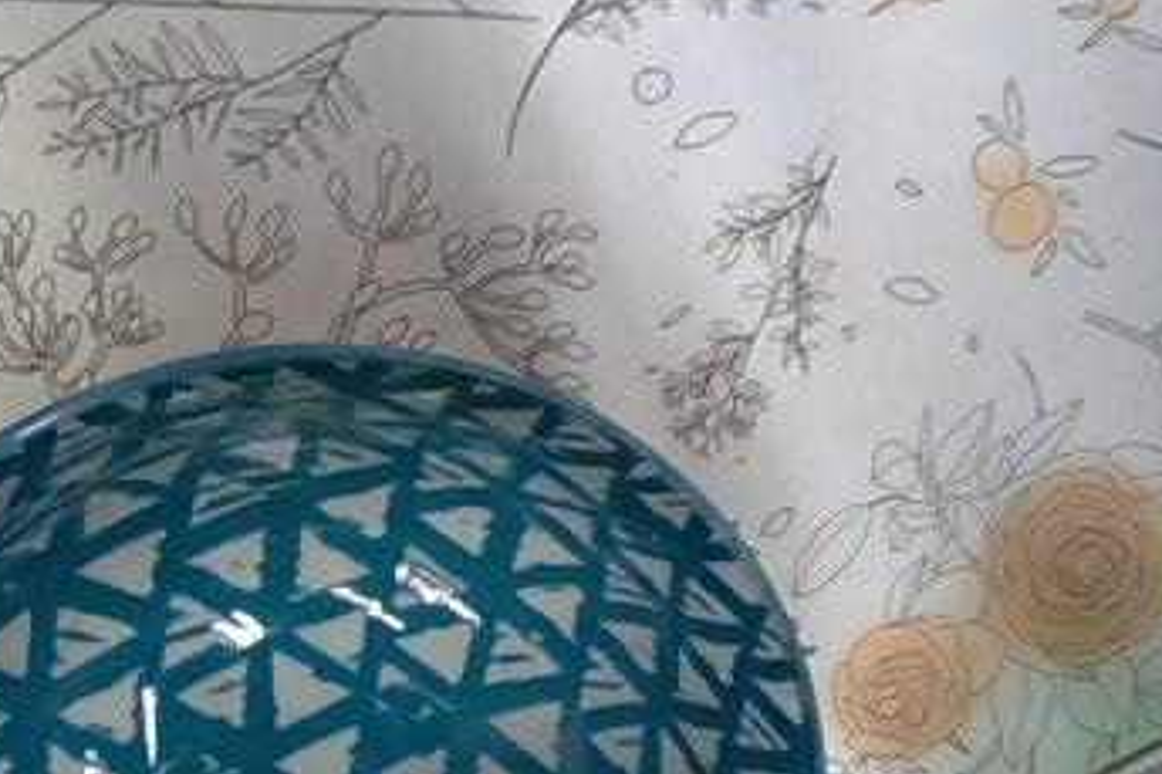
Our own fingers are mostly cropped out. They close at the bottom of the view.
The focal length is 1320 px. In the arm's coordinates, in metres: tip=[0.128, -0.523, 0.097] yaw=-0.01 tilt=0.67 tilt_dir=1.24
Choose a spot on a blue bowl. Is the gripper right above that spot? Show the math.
Blue bowl: at (238, 596)
Spot straight below the gripper: (618, 640)
Error right in the picture ≈ -0.051 m
Error up in the picture ≈ 0.009 m
Picture right, in the arm's axes = (cos(yaw), sin(yaw)) = (cos(-0.01), sin(-0.01)) = (1.000, -0.010)
Picture up, in the arm's axes = (-sin(yaw), cos(yaw)) = (0.010, 1.000)
Move = error right · picture right + error up · picture up = -0.051 · (1.000, -0.010) + 0.009 · (0.010, 1.000) = (-0.051, 0.010) m
New position = tip + move = (0.128, -0.523) + (-0.051, 0.010) = (0.077, -0.513) m
Length of the move = √((-0.051)² + 0.010²) = 0.052 m
Lined up (within 0.02 m)? 0.052 ≥ 0.02, so no
